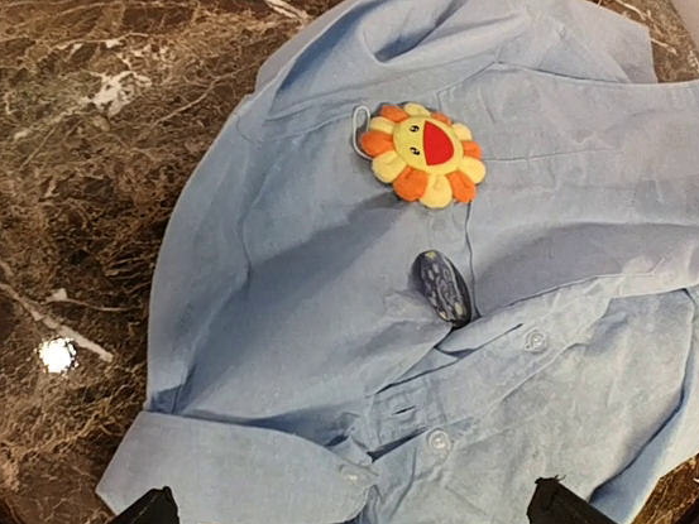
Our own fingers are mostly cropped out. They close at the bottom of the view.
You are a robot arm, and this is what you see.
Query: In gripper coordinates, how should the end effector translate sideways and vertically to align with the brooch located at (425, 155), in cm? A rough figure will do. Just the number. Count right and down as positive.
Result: (+4, -6)
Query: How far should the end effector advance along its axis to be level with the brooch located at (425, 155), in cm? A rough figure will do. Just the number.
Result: 17
